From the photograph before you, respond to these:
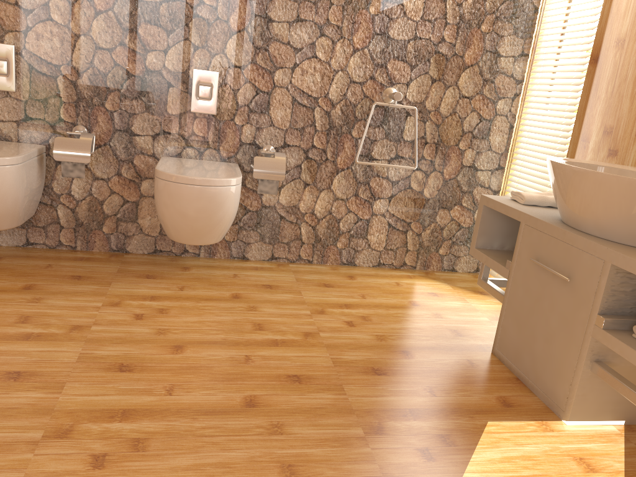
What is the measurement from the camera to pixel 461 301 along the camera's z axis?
8.87ft

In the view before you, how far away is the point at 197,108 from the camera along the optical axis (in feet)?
8.57

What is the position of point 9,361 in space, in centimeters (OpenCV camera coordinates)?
(-94, 37, 167)

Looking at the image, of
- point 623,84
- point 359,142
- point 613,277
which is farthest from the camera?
point 359,142

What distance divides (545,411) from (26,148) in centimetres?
228

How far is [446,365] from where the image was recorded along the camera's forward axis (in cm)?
201

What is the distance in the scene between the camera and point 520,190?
2.90 m

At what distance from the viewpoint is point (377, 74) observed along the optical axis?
2747 mm

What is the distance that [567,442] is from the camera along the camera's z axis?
1.62m

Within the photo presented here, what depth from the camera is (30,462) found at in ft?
4.17

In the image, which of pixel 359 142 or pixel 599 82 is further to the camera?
pixel 359 142

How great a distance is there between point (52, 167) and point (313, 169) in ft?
4.08

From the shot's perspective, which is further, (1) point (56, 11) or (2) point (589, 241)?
(1) point (56, 11)

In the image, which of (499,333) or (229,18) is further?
(229,18)

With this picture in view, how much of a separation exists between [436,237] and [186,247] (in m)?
1.36

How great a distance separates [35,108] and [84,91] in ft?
0.75

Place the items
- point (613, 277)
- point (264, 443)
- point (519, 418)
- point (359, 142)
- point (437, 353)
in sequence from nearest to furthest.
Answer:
point (264, 443), point (613, 277), point (519, 418), point (437, 353), point (359, 142)

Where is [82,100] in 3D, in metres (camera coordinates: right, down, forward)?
(-1.08, -0.63, 2.52)

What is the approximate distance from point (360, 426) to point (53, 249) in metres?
1.86

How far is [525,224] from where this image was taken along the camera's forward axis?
200 centimetres

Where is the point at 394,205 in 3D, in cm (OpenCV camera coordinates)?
(41, -18, 295)

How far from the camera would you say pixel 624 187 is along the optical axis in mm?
1576

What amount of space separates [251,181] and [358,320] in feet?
3.04
